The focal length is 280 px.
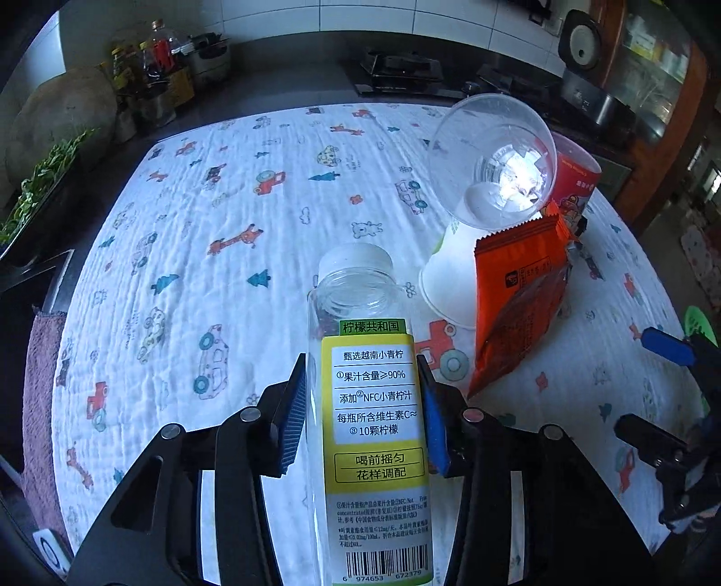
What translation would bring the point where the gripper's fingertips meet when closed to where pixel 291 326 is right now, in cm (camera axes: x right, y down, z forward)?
(-4.8, -1.1, 5.6)

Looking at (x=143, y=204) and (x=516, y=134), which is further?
(x=143, y=204)

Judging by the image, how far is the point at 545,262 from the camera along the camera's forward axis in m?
0.116

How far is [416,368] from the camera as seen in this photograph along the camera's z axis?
0.098 metres

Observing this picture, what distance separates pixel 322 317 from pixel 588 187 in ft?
0.631

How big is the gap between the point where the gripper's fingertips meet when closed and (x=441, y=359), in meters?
0.071

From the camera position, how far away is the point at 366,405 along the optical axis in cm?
8.8

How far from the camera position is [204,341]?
0.578 feet

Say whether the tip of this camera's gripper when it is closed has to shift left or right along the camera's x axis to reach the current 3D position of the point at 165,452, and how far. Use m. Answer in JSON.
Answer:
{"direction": "left", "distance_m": 0.056}

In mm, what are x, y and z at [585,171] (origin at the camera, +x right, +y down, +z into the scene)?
(148, -79, 127)

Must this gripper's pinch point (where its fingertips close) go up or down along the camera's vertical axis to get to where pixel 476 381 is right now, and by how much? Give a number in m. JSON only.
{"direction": "down", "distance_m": 0.020}

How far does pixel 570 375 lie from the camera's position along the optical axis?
0.549ft

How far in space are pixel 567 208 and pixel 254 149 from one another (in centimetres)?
35.4

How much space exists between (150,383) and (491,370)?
9.33 inches

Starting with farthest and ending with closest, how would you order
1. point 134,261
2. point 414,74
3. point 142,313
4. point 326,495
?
point 414,74 → point 134,261 → point 142,313 → point 326,495

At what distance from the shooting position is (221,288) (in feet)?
0.657

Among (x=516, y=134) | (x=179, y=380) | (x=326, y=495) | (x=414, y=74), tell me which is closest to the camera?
(x=326, y=495)

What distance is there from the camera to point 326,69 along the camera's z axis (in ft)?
2.025

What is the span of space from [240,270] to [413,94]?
1.789ft

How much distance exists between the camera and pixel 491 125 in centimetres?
10.6

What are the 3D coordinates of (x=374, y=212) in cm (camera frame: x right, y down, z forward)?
(1.1, -7.3, 24.9)

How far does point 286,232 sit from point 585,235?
0.344 meters

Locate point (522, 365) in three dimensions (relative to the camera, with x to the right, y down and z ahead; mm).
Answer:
(116, 54, 173)

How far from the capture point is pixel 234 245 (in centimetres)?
22.4

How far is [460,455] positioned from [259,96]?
684mm

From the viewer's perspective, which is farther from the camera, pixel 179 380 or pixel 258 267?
pixel 258 267

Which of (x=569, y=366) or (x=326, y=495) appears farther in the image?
(x=569, y=366)
